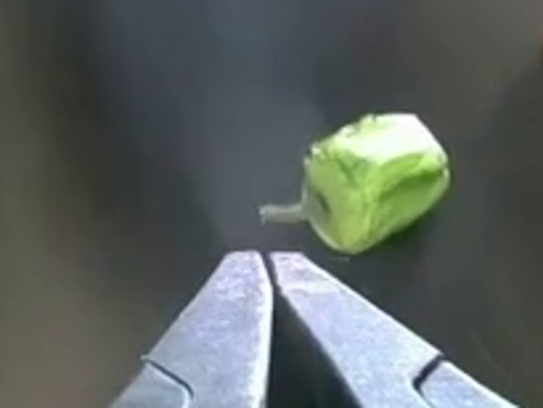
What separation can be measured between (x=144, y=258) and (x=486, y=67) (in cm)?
11.7

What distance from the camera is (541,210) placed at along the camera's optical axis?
0.729 ft

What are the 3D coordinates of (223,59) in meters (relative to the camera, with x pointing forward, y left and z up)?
(0.247, 0.014, 0.042)

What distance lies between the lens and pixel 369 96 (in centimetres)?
24.2

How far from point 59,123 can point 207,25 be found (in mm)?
57

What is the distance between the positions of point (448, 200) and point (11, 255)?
0.108 m

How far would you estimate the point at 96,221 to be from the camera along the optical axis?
0.208 metres

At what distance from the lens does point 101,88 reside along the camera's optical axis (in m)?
0.236

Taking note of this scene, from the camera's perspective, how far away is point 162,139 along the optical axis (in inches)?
8.91

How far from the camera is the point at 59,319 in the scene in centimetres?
19.1

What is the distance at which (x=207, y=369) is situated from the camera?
0.074m

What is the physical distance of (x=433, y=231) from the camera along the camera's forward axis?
0.215 meters

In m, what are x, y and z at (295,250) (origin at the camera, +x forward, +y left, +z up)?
(0.208, -0.005, -0.011)

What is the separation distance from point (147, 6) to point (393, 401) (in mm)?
210

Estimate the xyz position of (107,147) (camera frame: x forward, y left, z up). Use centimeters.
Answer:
(22.3, 4.3, 1.5)

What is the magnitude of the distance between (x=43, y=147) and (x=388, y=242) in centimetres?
9.1

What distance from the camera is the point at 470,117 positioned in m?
0.240
